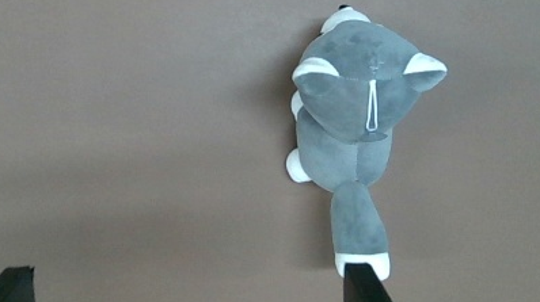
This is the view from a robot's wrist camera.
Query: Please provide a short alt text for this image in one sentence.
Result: A plush toy animal lies on a plain surface.
Query: quick check: the grey dog located at (357, 121) left or right of the tool tip
Result: right
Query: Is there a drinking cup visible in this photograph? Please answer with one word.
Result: No
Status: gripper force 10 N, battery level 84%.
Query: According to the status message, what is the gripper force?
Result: 10 N
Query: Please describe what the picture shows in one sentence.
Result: A grey and white stuffed animal with a loop on its head rests on a plain brownish surface, with dark gripper tips visible at the lower edge.
